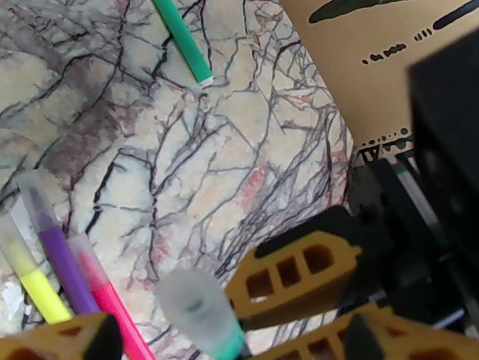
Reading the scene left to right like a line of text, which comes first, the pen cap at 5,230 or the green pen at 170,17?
the pen cap

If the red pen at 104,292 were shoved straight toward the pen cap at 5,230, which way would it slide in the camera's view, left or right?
left

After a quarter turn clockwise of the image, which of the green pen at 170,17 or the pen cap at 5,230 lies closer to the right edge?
the green pen

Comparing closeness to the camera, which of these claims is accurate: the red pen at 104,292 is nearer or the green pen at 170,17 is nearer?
the red pen is nearer

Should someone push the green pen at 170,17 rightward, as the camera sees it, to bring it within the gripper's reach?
yes

